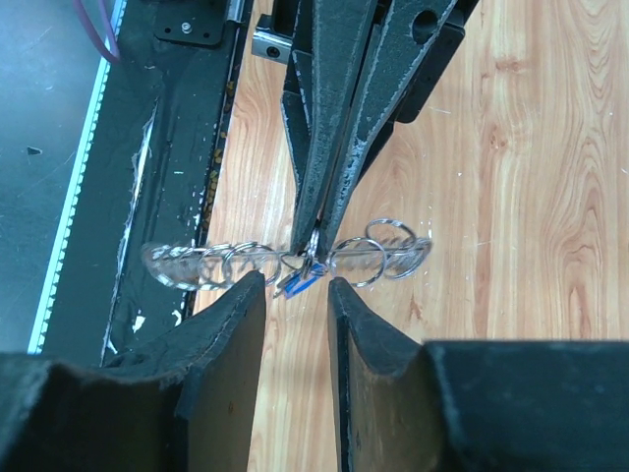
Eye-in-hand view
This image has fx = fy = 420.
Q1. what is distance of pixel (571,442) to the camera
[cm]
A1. approximately 2.9 centimeters

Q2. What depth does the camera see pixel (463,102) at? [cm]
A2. approximately 43.9 centimeters

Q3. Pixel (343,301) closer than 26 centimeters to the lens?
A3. yes

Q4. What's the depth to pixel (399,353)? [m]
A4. approximately 0.078 meters

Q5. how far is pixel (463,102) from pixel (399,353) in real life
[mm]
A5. approximately 420 millimeters

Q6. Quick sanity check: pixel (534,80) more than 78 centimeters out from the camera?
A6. no

